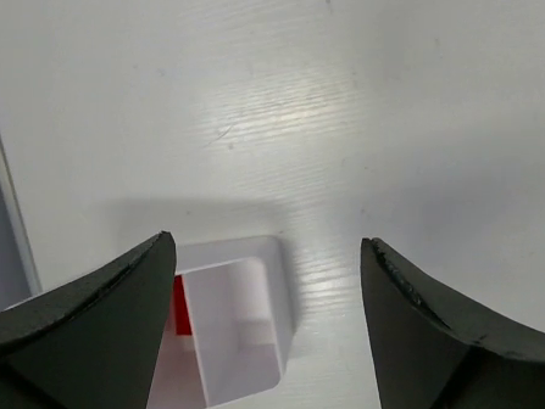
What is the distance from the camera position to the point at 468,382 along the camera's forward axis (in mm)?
64

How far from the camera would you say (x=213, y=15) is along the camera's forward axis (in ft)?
1.209

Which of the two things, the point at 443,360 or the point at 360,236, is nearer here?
the point at 443,360

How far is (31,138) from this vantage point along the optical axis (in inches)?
16.15

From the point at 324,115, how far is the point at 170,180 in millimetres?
137

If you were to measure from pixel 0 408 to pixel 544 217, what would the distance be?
14.62 inches

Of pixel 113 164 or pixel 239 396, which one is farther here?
pixel 113 164

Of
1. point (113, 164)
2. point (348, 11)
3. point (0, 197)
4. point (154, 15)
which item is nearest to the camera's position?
point (348, 11)

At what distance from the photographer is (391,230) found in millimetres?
369

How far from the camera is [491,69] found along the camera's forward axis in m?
0.339

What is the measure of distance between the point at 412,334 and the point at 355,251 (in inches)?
11.31

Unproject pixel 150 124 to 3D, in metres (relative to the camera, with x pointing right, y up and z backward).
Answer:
(-0.099, 0.065, -0.390)

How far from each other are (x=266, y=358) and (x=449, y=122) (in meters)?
0.227

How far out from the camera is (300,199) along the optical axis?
37.8 cm

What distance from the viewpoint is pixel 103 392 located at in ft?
0.318

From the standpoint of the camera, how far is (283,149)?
0.374m

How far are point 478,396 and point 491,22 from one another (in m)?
0.342

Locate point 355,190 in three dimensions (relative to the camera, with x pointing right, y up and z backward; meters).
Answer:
(0.064, 0.011, -0.369)

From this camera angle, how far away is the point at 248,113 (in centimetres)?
37.5

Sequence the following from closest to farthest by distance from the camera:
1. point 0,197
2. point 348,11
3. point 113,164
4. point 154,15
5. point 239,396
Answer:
point 239,396, point 348,11, point 154,15, point 113,164, point 0,197

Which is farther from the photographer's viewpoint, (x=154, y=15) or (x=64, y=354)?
(x=154, y=15)

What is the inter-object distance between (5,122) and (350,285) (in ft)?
1.063

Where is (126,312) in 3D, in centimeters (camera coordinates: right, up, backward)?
(-3.3, -2.4, -10.9)
